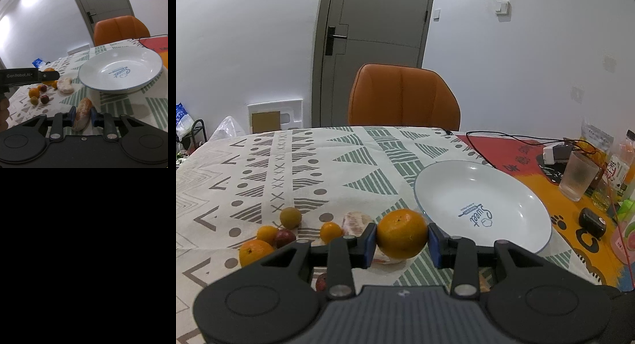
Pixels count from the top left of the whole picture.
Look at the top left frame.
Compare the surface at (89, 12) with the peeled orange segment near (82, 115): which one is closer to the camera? The peeled orange segment near (82, 115)
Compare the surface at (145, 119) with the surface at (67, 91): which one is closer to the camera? The surface at (145, 119)
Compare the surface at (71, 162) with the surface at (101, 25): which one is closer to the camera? The surface at (71, 162)
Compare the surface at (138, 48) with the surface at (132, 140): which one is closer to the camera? The surface at (132, 140)
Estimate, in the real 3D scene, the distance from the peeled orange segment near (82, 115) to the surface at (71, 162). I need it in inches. 3.5 in
